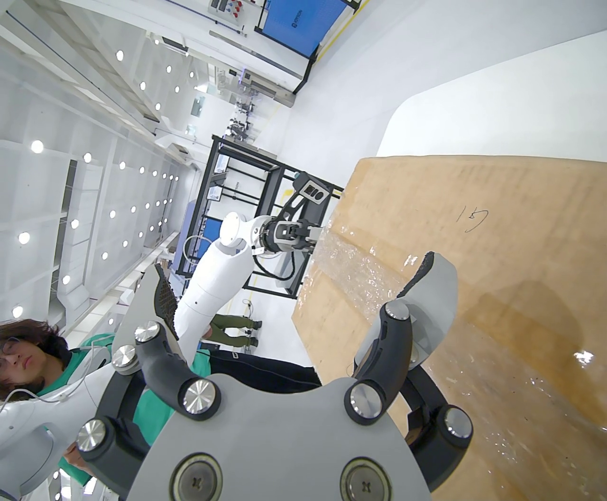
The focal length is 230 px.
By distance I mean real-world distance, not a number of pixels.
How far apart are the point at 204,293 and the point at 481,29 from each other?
1.83 meters

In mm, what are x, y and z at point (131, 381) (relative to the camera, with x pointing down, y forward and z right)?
(44, 72, -51)

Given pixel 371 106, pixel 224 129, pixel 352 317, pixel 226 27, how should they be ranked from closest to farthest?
pixel 352 317
pixel 371 106
pixel 226 27
pixel 224 129

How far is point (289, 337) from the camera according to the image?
2.28 meters

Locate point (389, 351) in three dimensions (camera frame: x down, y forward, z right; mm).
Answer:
(31, 65, 29)

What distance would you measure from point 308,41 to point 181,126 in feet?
11.18

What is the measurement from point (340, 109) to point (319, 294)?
9.147 feet

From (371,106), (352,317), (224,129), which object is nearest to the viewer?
(352,317)

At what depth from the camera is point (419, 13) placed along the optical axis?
1533 millimetres

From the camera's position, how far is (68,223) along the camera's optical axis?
3.94 m

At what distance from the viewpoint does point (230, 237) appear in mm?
485

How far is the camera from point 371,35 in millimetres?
2211

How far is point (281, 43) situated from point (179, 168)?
12.094 feet

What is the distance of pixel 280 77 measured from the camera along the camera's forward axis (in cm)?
426.0

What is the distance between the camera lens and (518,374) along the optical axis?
0.10m

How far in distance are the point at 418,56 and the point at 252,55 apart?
3468mm

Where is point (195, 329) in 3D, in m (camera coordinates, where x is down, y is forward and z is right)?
(0.184, 0.497, -0.204)

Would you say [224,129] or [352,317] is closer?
[352,317]

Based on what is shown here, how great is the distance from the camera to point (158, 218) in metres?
5.72

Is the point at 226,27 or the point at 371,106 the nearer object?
the point at 371,106

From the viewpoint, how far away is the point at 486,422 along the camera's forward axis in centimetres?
10.2

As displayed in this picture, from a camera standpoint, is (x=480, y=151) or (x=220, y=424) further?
(x=480, y=151)

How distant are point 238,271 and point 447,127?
18.14 inches
